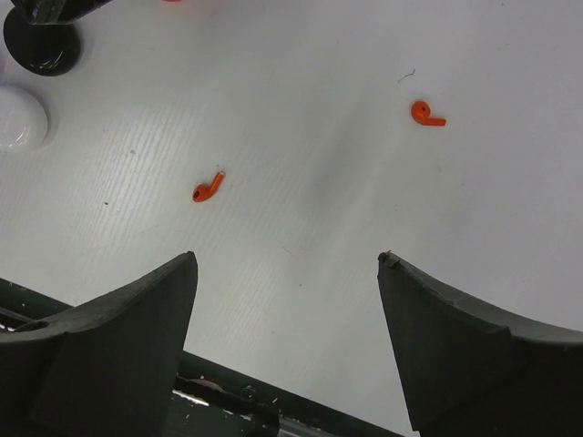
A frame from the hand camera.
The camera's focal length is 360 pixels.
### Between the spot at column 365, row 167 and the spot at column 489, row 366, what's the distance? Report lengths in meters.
~0.249 meters.

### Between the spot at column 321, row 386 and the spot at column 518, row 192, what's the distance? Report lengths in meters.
~0.261 meters.

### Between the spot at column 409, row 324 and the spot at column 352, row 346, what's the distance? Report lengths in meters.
~0.248 meters.

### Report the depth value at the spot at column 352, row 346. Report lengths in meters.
~0.342 meters.

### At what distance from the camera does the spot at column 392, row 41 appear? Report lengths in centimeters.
~28.2 centimeters.

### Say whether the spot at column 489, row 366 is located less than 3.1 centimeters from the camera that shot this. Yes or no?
No.

